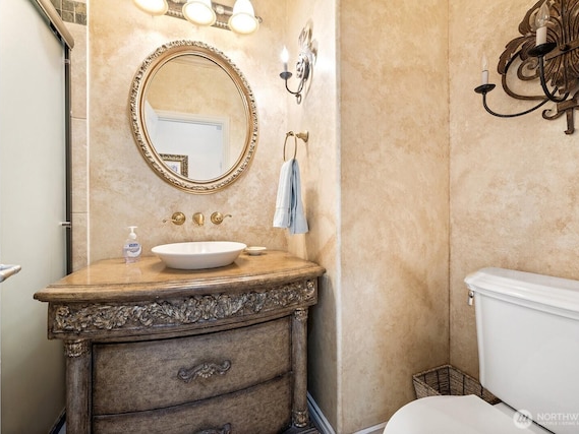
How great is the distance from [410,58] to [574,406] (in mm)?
1464

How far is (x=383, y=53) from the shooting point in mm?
1244

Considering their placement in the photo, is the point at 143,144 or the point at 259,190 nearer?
the point at 143,144

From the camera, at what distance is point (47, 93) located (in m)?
1.12

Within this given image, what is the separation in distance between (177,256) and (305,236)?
0.68m

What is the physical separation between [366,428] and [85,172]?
188 cm

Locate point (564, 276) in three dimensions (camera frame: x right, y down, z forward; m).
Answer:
(1.04, 0.23, 1.01)

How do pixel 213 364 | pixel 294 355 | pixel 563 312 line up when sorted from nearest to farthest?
1. pixel 563 312
2. pixel 213 364
3. pixel 294 355

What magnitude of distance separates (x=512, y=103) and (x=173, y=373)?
70.6 inches

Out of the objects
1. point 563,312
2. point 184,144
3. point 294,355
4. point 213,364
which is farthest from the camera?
point 184,144

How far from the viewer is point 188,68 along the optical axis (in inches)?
58.4

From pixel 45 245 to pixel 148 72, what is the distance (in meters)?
1.01

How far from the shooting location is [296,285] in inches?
45.9

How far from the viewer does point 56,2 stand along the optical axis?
1.25 m

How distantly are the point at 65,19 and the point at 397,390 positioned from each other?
8.21 ft

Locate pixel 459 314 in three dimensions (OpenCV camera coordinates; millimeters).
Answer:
(900, 519, 1392)

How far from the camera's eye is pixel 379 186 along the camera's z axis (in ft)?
4.07

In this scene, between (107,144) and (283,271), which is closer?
(283,271)

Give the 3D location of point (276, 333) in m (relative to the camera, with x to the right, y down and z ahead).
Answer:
(-0.06, 0.52, 1.15)

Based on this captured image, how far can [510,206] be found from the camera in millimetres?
1173

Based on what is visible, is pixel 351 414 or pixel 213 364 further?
pixel 351 414

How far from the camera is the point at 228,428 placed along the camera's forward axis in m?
1.03

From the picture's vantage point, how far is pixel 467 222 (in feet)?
4.42
